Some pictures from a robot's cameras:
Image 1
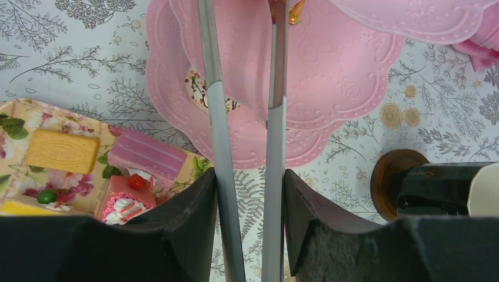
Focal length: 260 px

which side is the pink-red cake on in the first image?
left

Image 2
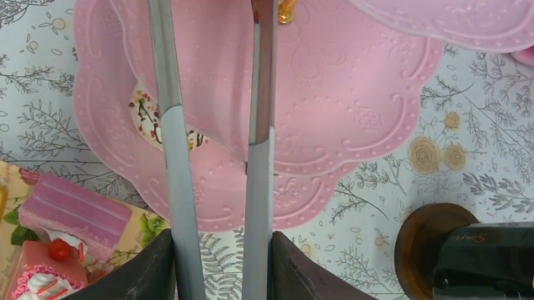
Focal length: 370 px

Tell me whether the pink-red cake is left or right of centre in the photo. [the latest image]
left

